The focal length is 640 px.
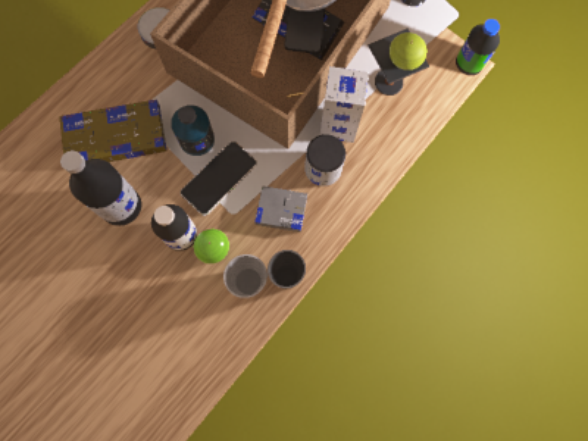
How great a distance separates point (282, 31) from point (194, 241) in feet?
1.52

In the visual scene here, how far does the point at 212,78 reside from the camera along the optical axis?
3.896 feet

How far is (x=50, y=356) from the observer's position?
4.025ft

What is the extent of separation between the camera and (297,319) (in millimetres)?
2099

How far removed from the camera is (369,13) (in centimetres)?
122.4

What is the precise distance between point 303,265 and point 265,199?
174 millimetres

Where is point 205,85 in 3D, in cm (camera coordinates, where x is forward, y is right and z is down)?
(125.7, -17.3, -26.1)

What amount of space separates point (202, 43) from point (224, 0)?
0.10m

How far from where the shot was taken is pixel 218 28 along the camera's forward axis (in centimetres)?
135.5

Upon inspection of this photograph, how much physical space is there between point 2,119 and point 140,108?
45.47 inches

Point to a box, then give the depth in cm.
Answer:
[115,131], 127.5 cm

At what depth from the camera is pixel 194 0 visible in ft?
4.02

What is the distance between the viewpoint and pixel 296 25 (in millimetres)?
1265

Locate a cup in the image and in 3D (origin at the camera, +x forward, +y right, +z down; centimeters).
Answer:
(287, 269), at (125.4, -1.1, 9.2)

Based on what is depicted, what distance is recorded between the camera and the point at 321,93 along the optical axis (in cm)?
126.3

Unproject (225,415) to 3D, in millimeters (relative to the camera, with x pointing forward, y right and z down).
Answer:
(2044, -196, 572)
